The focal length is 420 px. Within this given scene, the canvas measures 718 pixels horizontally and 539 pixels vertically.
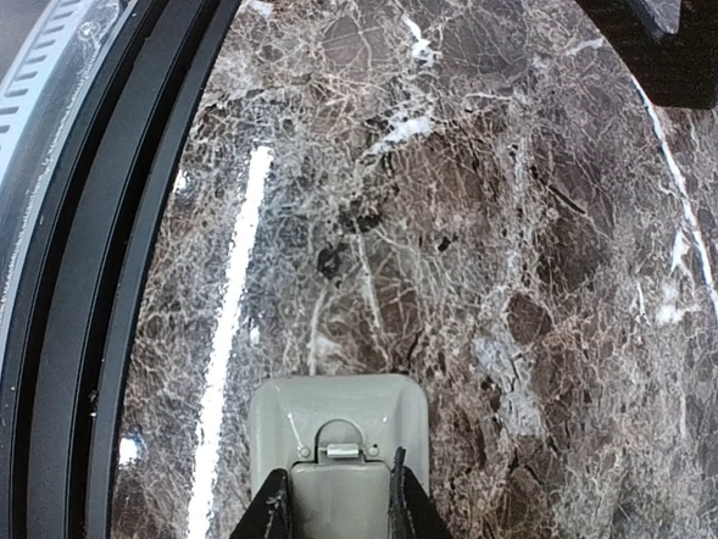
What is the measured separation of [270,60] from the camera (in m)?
0.153

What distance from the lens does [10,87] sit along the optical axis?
0.479 ft

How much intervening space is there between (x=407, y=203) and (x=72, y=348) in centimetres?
12.8

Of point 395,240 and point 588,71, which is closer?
point 395,240

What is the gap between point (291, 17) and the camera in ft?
0.525

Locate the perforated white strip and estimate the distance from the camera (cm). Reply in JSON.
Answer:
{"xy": [12, 121], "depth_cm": 14.1}

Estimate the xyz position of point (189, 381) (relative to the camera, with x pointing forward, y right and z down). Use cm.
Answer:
(12.1, -5.3, 3.5)

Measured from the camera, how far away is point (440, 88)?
152mm

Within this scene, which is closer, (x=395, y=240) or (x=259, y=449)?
(x=259, y=449)

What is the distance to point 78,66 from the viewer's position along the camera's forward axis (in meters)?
0.147

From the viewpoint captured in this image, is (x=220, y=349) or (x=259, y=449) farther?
(x=220, y=349)

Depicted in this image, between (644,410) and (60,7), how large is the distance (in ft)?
1.113

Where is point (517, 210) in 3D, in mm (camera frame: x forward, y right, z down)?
(140, 56, -21)

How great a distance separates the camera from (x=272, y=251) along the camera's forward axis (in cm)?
13.3

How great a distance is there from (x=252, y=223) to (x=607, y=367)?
0.133 meters

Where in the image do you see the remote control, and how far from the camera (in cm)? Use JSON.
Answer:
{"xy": [337, 432], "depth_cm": 9.7}

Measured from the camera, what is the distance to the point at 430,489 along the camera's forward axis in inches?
4.57

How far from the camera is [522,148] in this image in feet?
0.481

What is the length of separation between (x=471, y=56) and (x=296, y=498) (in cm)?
17.1
